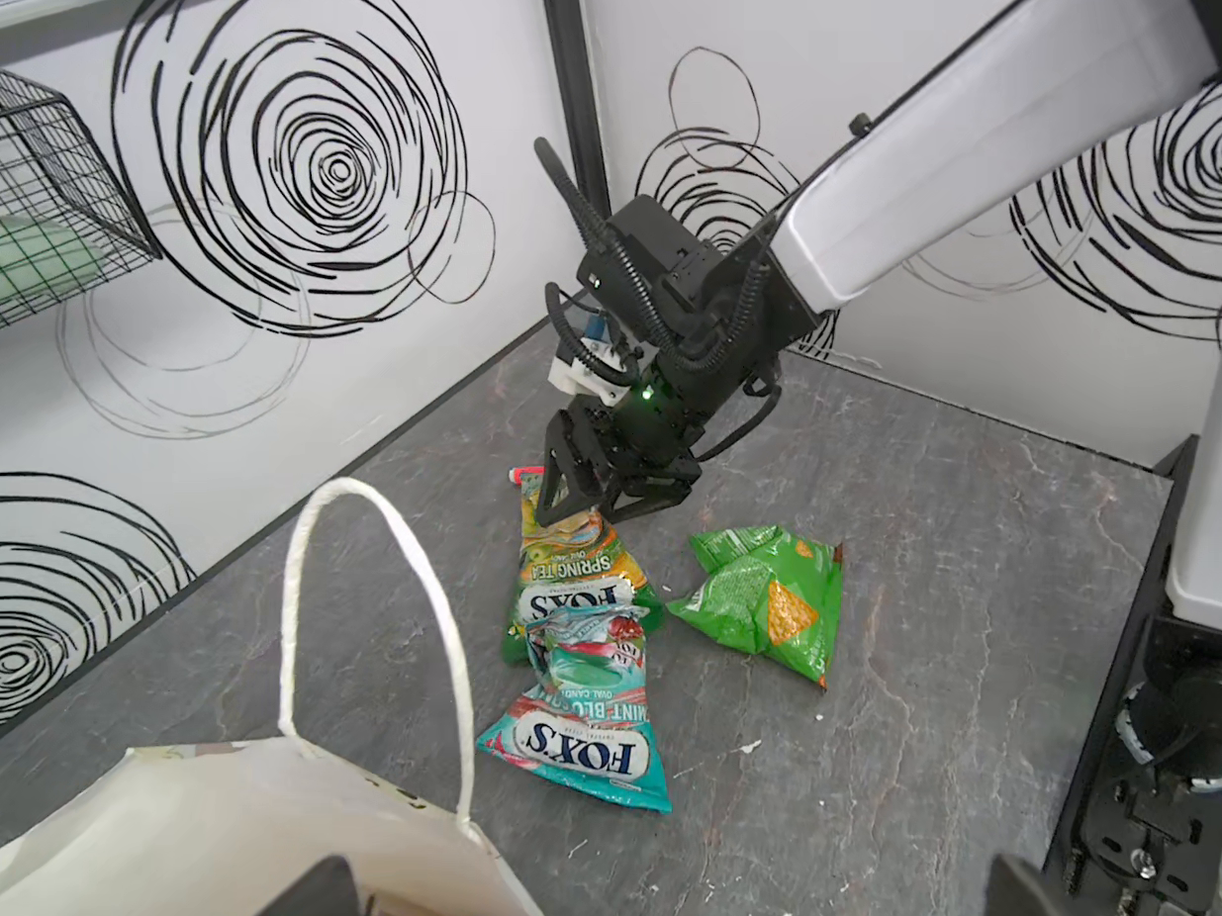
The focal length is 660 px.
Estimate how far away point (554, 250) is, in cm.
89.2
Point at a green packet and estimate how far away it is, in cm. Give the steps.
Position in the image: (763, 605)
Opposite edges: (744, 651), (786, 530)
Size in the image = sqrt((786 - 744)**2 + (651 - 530)**2) = 128 px
True size ~ 9.2 cm
Depth = focal length * true size / size in the image = 660 * 9.2 / 128 = 47.4 cm
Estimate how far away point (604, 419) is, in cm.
46.7
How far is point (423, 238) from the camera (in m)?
0.741
